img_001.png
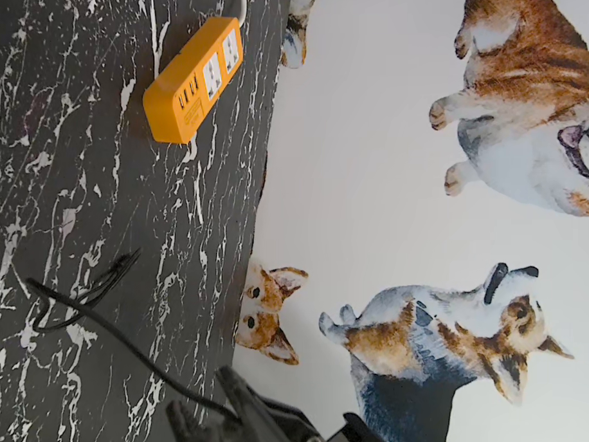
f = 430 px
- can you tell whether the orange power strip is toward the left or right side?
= left
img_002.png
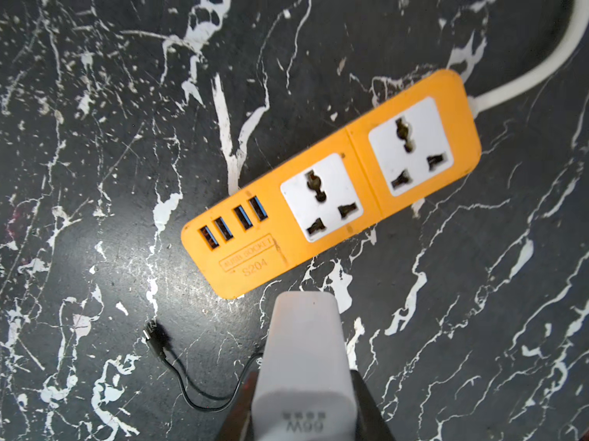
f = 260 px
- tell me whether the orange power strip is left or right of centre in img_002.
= right
